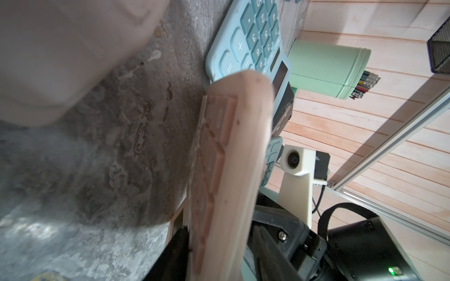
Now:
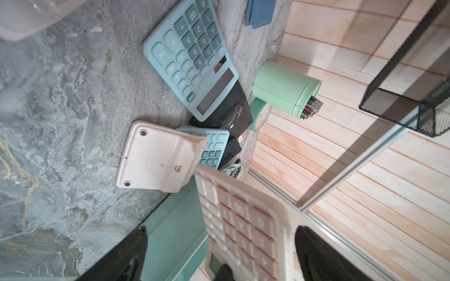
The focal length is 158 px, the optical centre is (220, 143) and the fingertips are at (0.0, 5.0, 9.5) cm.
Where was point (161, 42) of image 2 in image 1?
[229, 50]
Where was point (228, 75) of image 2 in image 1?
[282, 71]
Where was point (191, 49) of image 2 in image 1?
[254, 49]
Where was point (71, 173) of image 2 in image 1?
[138, 258]
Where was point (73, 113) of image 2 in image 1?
[136, 189]
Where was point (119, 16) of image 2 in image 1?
[180, 24]
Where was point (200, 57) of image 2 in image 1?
[261, 58]
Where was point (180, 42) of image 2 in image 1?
[245, 44]
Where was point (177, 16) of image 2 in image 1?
[243, 6]
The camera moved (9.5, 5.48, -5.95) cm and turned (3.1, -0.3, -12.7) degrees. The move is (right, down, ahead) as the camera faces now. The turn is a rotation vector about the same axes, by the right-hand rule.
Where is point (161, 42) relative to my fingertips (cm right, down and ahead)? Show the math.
In image 1: (229, 50)
Lens distortion: small
With the camera's turn undone = (229, 50) rotated by (-3.1, 0.3, 12.7) degrees = (248, 65)
Disparity in x = 248 − 161 = 87 px
Pixels from centre = 248 − 220 = 28 px
Depth = (focal length × move right − pixels from centre × move ahead) ÷ disparity = (158 × 9.5 − 28 × (-5.95)) ÷ 87 = (1501 − (-166.6)) ÷ 87 = 1667.6 ÷ 87 = 19.2 cm
Right of the camera ≈ -7.2 cm
Down from the camera ≈ -11.5 cm
From the fingertips = (right, down, depth) − fingertips = (-7.2, -11.5, 19.2) − (0.0, 5.0, 9.5) = (-7.2, -16.5, 9.7) cm
Between the fingers? no
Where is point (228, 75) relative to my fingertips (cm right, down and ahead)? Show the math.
In image 1: (282, 71)
Lens distortion: small
With the camera's turn undone = (282, 71) rotated by (-3.1, 0.3, 12.7) degrees = (295, 96)
Disparity in x = 295 − 228 = 67 px
Pixels from centre = 295 − 220 = 75 px
Depth = (focal length × move right − pixels from centre × move ahead) ÷ disparity = (158 × 9.5 − 75 × (-5.95)) ÷ 67 = (1501 − (-446.25)) ÷ 67 = 1947.25 ÷ 67 = 29.1 cm
Right of the camera ≈ 1.5 cm
Down from the camera ≈ -11.7 cm
From the fingertips = (right, down, depth) − fingertips = (1.5, -11.7, 29.1) − (0.0, 5.0, 9.5) = (1.5, -16.7, 19.6) cm
Between the fingers? no
